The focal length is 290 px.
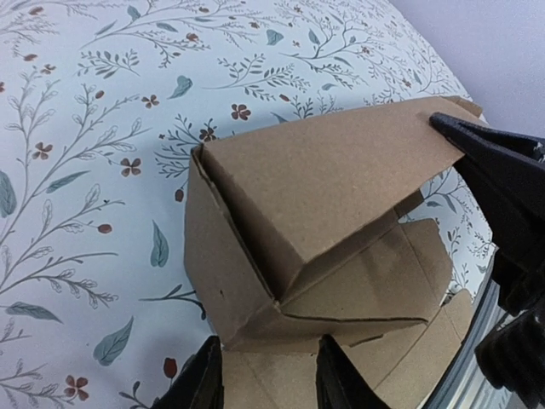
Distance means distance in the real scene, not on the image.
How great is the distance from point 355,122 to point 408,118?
37 mm

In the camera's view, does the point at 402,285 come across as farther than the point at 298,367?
Yes

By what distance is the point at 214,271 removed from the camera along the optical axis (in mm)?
104

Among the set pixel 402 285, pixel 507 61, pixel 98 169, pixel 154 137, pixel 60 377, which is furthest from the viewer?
pixel 507 61

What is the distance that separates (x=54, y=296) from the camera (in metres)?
0.120

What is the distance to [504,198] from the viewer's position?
0.331 ft

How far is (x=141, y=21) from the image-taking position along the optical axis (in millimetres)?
214

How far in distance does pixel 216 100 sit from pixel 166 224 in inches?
4.13

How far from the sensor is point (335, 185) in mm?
81

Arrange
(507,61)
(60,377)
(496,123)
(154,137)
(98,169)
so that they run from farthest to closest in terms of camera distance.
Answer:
(496,123) > (507,61) > (154,137) > (98,169) > (60,377)

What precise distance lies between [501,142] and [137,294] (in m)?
0.198

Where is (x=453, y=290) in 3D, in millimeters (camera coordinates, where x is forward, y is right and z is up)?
(240, 182, -90)

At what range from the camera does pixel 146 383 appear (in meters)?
0.123

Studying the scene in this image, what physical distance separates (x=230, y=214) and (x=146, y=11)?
256 millimetres

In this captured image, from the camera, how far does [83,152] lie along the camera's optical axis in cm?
15.5

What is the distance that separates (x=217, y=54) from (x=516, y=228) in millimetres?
250

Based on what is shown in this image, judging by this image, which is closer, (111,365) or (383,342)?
(111,365)

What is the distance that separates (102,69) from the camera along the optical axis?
18.1cm

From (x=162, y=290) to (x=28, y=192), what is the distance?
101 millimetres

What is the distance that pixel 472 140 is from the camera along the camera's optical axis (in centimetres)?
10.8

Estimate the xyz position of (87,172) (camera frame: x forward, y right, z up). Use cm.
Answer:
(15.2, -11.1, 1.7)

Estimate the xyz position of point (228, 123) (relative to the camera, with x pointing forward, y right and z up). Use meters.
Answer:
(0.207, -0.030, 0.056)

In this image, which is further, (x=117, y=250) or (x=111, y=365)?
(x=117, y=250)
